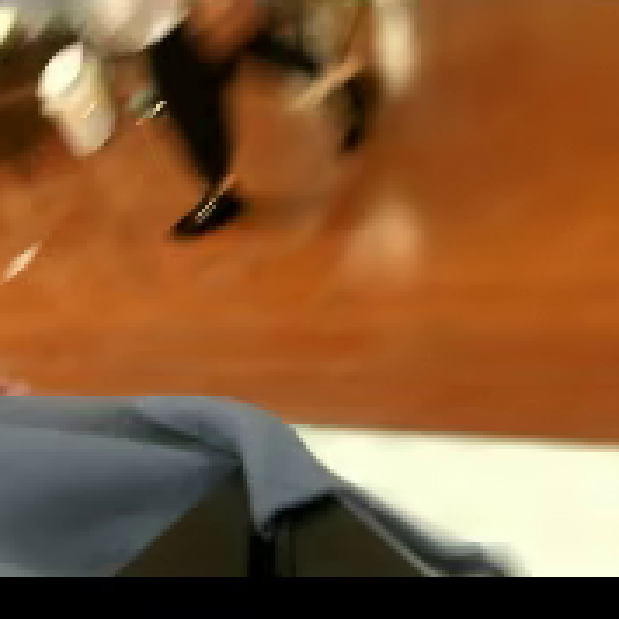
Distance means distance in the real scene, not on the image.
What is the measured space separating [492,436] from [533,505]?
75 mm

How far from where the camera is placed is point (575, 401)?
2.420ft

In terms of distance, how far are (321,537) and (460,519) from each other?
583 millimetres

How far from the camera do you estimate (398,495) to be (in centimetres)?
72.7

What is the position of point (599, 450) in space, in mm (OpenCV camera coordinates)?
(247, 121, 697)

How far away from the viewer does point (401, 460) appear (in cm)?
74.7

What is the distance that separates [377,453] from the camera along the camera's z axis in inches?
29.83

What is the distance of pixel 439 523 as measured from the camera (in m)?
0.702

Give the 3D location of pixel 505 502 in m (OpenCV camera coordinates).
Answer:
(0.169, 0.167, 0.696)

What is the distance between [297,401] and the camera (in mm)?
832

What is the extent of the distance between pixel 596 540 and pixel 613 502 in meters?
0.035

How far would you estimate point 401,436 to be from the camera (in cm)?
76.2

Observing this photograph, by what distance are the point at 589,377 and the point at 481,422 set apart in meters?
0.105

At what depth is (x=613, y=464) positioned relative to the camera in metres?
0.685

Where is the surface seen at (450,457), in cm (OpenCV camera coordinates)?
(12.8, 13.5, 73.5)

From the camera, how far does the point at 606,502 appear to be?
2.198ft
